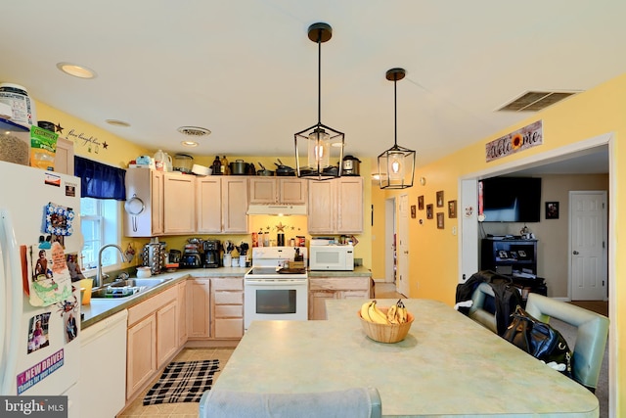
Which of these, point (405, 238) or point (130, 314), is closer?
point (130, 314)

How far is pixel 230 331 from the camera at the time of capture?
3504 millimetres

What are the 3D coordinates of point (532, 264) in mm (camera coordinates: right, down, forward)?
(3825, 971, 5164)

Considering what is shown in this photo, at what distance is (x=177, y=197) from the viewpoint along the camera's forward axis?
3650 mm

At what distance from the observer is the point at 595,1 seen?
48.9 inches

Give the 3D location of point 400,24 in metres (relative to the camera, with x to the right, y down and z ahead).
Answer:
(0.41, -0.85, 1.37)

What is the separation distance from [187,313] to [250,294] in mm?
769

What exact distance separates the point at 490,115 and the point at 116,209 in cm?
385

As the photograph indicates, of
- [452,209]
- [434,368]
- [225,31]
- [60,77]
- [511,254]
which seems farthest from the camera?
[511,254]

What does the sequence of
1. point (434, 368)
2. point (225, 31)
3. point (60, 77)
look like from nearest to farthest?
point (434, 368) → point (225, 31) → point (60, 77)

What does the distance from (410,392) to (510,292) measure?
1.09 metres

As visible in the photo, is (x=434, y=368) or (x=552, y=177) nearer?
(x=434, y=368)

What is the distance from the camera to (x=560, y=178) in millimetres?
5520

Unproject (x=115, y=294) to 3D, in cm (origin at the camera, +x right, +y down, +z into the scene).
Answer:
(-174, 75, 261)

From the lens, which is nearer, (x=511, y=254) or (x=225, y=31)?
(x=225, y=31)

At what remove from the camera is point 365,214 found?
4.08m

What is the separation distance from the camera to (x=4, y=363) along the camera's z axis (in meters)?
1.14

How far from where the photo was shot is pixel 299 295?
341 cm

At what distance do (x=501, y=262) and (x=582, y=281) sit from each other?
6.16 feet

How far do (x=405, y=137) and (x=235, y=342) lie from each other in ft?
10.2

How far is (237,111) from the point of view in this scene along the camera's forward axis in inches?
96.9

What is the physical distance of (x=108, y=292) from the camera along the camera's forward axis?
2.64 m

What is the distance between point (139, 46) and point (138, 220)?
7.42 feet
